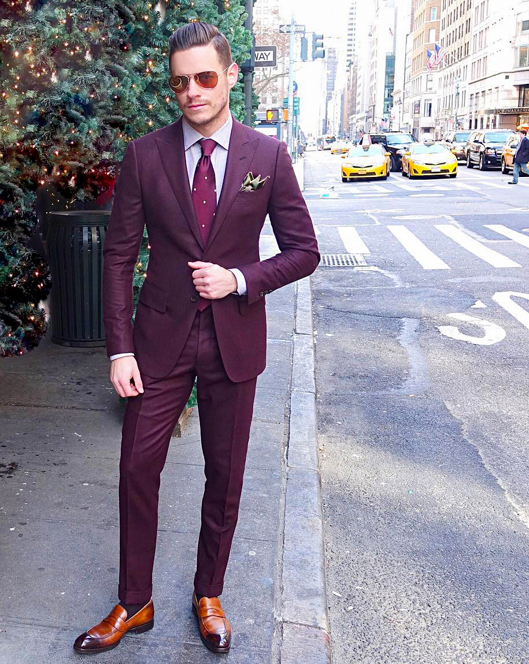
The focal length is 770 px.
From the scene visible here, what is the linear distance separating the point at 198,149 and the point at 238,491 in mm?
1259

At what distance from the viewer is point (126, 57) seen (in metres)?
4.66

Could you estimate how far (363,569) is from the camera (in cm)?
368

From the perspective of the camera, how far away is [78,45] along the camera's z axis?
4.60 m

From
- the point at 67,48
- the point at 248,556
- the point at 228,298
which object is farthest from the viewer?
the point at 67,48

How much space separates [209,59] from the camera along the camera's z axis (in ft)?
8.13

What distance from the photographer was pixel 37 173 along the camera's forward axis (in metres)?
5.12

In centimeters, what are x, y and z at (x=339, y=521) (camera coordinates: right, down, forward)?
(40, 103, 419)

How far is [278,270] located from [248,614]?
142 centimetres

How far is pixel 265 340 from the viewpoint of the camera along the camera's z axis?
2.91 m

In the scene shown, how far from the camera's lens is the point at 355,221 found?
738 inches

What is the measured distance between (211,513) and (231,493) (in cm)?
11

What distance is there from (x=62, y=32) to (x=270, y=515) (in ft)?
9.81

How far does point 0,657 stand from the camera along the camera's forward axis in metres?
2.76

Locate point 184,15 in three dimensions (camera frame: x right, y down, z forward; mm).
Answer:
(-488, -1917, 4684)

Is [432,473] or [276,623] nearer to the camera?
[276,623]

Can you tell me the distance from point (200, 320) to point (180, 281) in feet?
0.49

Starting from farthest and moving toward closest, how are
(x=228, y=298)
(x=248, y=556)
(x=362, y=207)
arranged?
(x=362, y=207), (x=248, y=556), (x=228, y=298)

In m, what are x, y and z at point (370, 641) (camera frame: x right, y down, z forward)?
(0.43, 1.25, 3.12)

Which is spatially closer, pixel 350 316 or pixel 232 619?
pixel 232 619

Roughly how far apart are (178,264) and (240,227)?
246 mm

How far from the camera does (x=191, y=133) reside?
2.62 metres

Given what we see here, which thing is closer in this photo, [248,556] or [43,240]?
[248,556]
